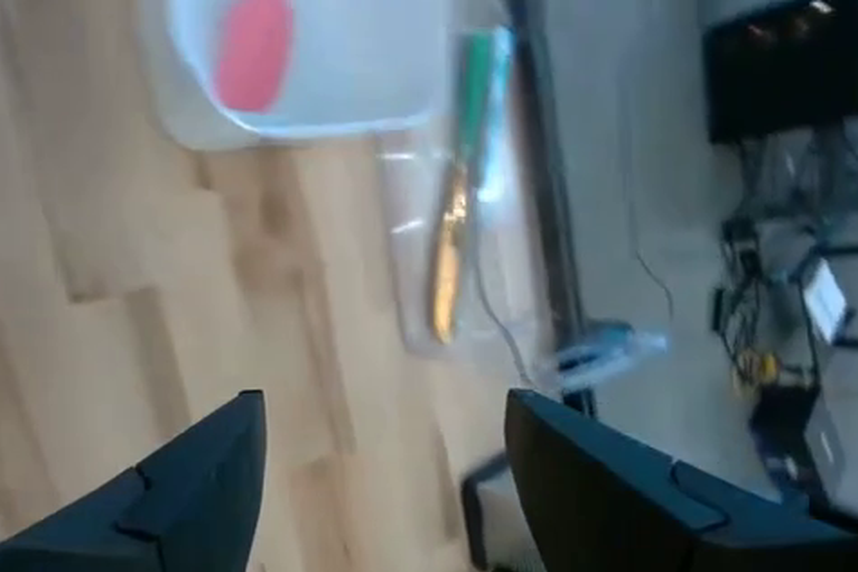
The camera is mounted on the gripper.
The axial distance from the jaws to the pink spatula at (x=257, y=69) is 25 centimeters.
The TCP must translate sideways to align with the pink spatula at (x=257, y=69), by 6 centimeters left.
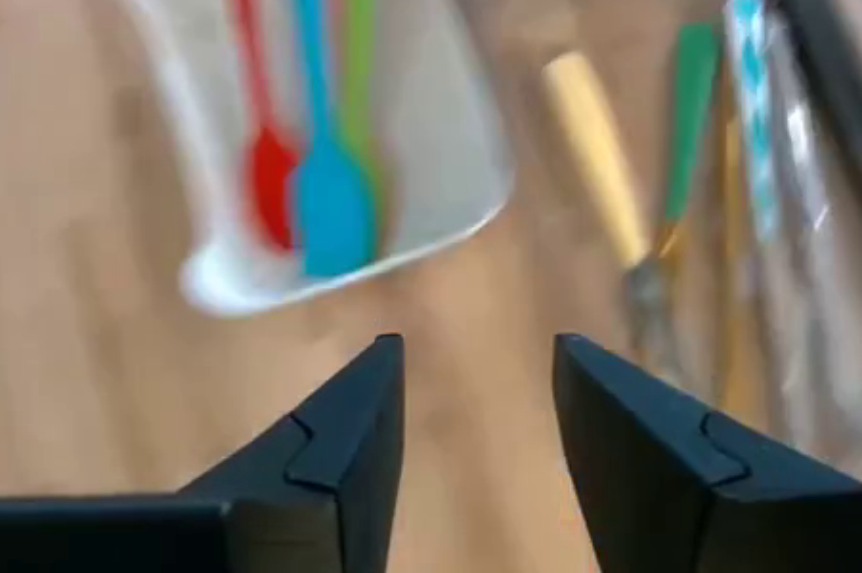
The axial distance from the jaws to the red utensil at (x=272, y=153) is 21 centimeters.
The TCP must translate sideways to align with the red utensil at (x=272, y=153), by 9 centimeters left.
